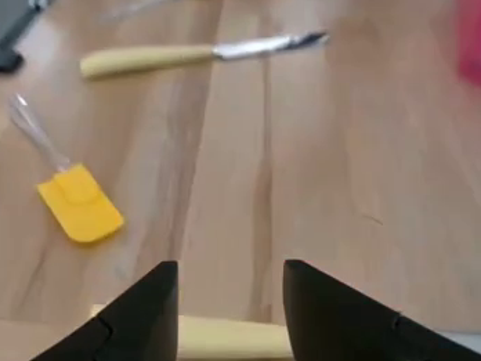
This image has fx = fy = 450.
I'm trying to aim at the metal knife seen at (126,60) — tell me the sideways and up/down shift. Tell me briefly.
Just 5.9 centimetres left and 3.5 centimetres up.
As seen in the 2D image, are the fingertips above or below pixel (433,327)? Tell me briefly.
The fingertips appear above pixel (433,327) in the 2D image.
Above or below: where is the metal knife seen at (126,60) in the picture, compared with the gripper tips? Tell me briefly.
The metal knife seen at (126,60) appears above the gripper tips in the picture.
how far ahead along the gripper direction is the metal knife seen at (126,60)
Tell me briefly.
Something like 28.0 centimetres.
